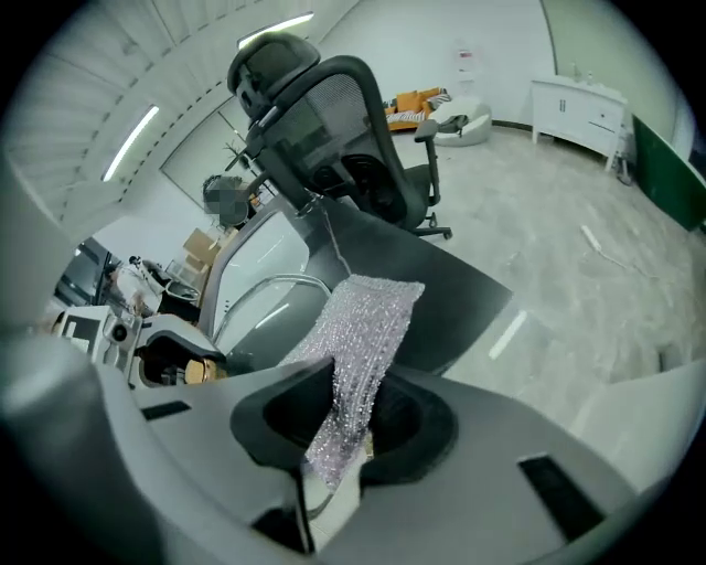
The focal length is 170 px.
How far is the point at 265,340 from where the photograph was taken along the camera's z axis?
19.2 centimetres

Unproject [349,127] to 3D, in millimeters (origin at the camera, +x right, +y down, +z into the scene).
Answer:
(-7, -419, 365)

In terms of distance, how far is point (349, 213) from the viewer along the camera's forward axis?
25.5 centimetres

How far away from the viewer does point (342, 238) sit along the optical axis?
0.748ft

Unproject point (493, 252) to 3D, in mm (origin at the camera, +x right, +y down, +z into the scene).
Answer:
(835, -160, 801)

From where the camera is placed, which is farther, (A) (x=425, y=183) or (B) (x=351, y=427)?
(A) (x=425, y=183)

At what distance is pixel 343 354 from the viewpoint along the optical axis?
0.308 ft

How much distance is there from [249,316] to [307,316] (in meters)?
0.12

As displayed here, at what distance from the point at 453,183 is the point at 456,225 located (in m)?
0.57

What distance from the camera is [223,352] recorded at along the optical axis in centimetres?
22.2

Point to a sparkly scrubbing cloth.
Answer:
[365, 329]

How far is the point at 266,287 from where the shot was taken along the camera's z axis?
0.25 metres

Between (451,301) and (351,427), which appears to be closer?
(351,427)

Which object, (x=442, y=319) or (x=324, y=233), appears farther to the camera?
(x=324, y=233)

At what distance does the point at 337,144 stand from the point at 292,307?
52.5 centimetres

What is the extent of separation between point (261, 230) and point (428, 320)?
0.57m

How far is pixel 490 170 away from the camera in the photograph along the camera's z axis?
3.660 ft

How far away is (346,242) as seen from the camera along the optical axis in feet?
0.72
